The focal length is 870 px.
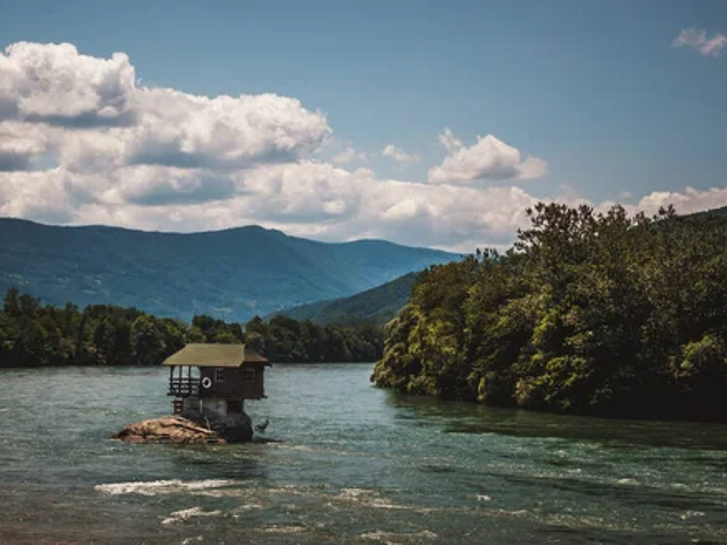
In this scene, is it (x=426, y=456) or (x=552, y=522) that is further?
(x=426, y=456)

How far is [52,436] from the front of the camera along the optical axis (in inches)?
2578

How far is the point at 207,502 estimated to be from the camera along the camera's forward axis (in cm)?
4122

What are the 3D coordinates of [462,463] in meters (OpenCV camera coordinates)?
(6.19, 11.85, 53.98)

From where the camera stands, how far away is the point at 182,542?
3352 centimetres

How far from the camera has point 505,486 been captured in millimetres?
45671

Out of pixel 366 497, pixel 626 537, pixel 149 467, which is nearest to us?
pixel 626 537

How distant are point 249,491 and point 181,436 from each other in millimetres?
19575

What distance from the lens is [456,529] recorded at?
118 feet

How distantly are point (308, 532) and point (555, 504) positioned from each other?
41.1 feet

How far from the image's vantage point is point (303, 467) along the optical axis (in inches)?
2062

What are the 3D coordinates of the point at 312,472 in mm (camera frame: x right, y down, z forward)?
(-2980, 11644, 50570)

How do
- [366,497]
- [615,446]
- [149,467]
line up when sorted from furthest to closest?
[615,446] > [149,467] > [366,497]

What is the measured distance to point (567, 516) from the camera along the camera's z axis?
1508 inches

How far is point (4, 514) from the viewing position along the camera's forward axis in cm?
3839

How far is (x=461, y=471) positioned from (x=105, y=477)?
20042 mm

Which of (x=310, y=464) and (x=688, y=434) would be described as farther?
(x=688, y=434)

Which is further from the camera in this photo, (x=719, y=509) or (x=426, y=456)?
(x=426, y=456)

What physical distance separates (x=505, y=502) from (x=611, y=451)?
20425mm

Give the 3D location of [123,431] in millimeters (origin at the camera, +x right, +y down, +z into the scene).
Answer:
(-17521, 11606, 63802)

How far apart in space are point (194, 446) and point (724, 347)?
47.8 metres

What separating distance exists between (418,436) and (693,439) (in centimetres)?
2090

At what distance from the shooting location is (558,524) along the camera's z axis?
3668cm
